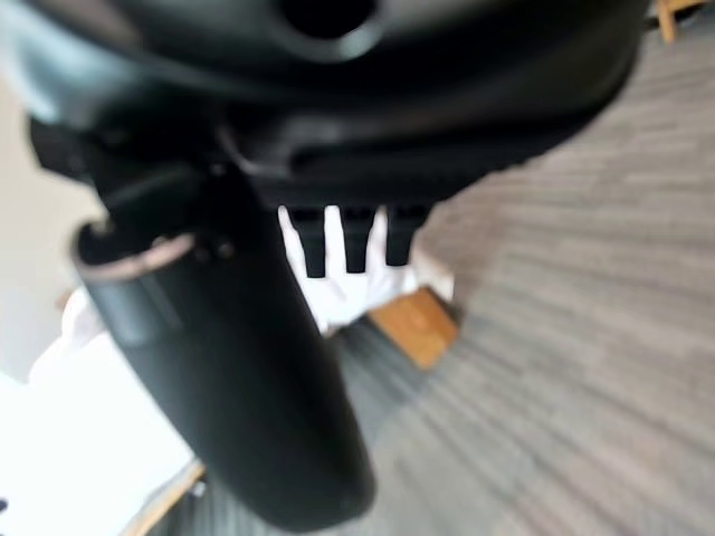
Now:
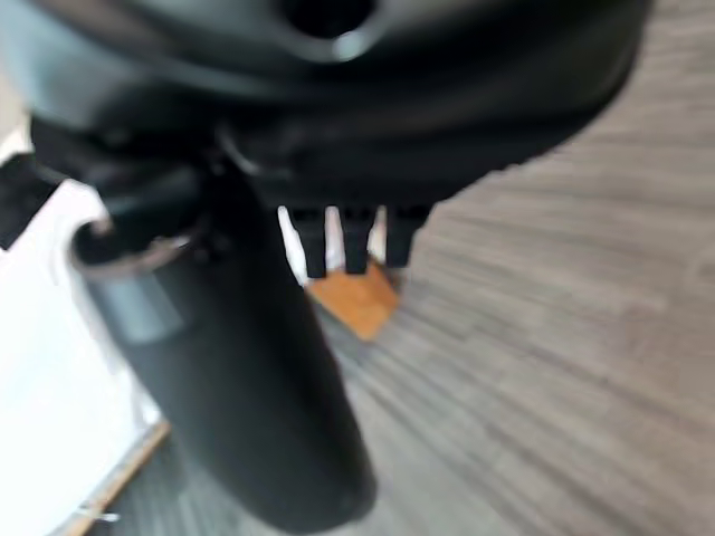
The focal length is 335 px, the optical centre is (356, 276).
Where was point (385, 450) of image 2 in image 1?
[435, 474]
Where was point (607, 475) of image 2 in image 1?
[656, 517]
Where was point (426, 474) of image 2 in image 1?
[472, 500]
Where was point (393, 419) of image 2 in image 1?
[445, 445]
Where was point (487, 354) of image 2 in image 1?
[542, 390]
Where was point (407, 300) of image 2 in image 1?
[465, 333]
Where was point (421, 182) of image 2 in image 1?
on the gripper
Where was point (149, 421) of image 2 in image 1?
hidden
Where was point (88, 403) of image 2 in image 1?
hidden
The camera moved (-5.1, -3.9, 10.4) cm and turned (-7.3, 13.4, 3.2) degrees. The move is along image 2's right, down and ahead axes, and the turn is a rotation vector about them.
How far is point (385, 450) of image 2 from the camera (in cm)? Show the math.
Match in image 1: (435, 474)
Lens distortion: small
With the camera's turn undone = (435, 474) rotated by (7.3, -13.4, -3.2) degrees = (362, 413)
Parallax in y = 413 - 450 = -37 px
Pixels from centre = 413 - 276 = 137 px
Depth = (focal length × move down - pixels from centre × move ahead) / parallax = (335 × (-3.9) - 137 × 10.4) / (-37) = (-1306.5 - 1424.8) / (-37) = -2731.3 / (-37) = 73.8 cm
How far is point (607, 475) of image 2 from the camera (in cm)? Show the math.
Match in image 1: (656, 517)
Lens distortion: too large to triangulate
Depth by eye ≈ 50.2 cm
